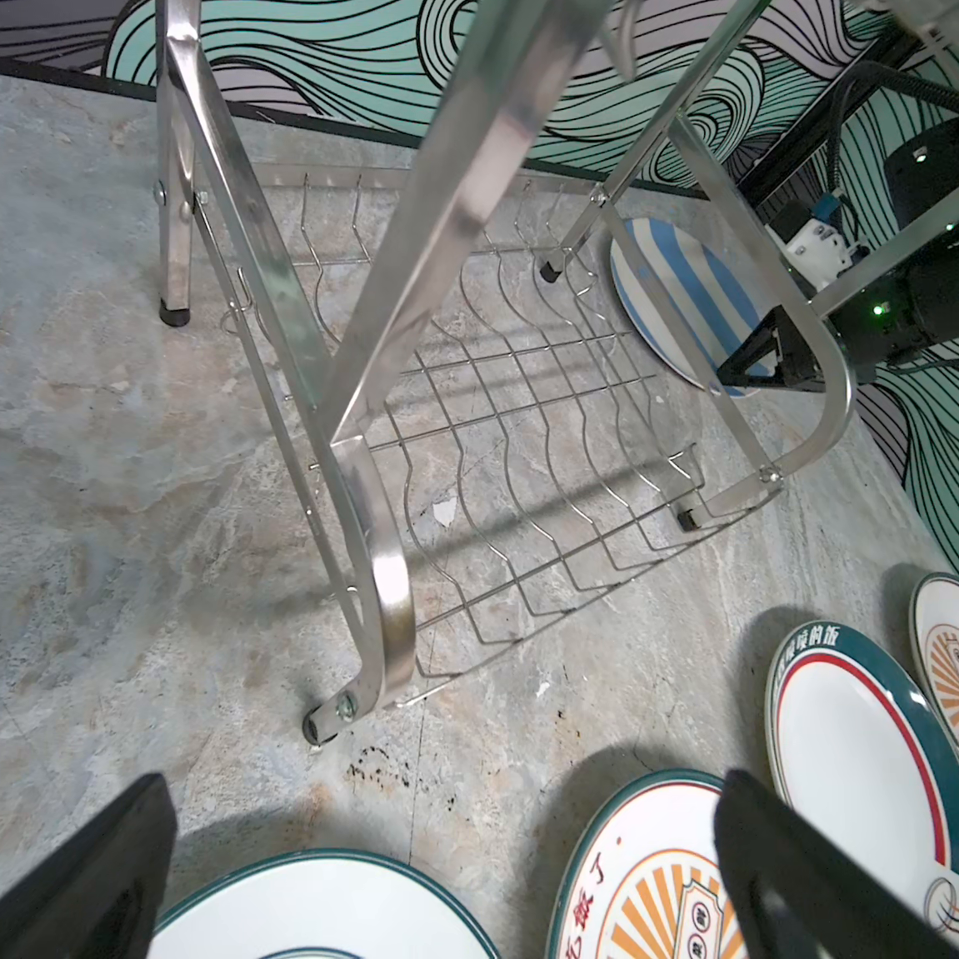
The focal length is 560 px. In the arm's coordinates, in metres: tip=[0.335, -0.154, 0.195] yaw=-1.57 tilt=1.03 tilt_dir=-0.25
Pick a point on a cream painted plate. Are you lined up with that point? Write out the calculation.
Cream painted plate: pixel (342, 905)
Where the gripper would land if lowered vertically: (271, 811)
Gap right in the image ≈ 0.031 m
Gap up in the image ≈ -0.032 m
Image right, in the arm's axes = (cos(yaw), sin(yaw)) = (cos(-1.57), sin(-1.57)) = (0.001, -1.000)
Image up, in the arm's axes = (-sin(yaw), cos(yaw)) = (1.000, 0.001)
Move = gap right * image right + gap up * image up = 0.031 * (0.001, -1.000) + (-0.032) * (1.000, 0.001) = (-0.032, -0.031) m
Target = tip + move = (0.335, -0.154) + (-0.032, -0.031) = (0.303, -0.185) m
Distance to move = sqrt((-0.032)^2 + (-0.031)^2) = 0.045 m
Lined up (within 0.02 m)? 0.045 >= 0.02, so no
